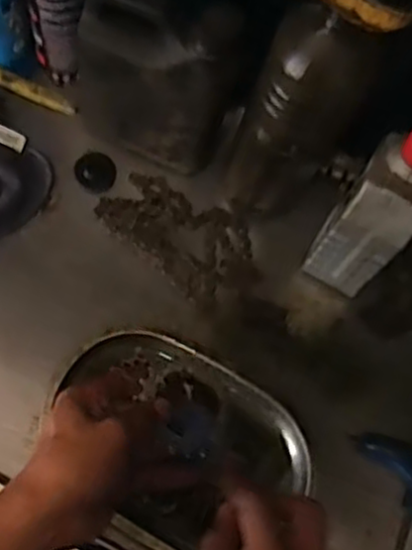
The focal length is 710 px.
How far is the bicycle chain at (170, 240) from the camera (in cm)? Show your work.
Edge pixels: (131, 174), (256, 282)
Real size ≈ 15.4 cm
Apparent size = √((256 − 131)² + (282 − 174)²) = 165 px
Depth = focal length × real size / apparent size = 710 × 15.4 / 165 = 66.3 cm
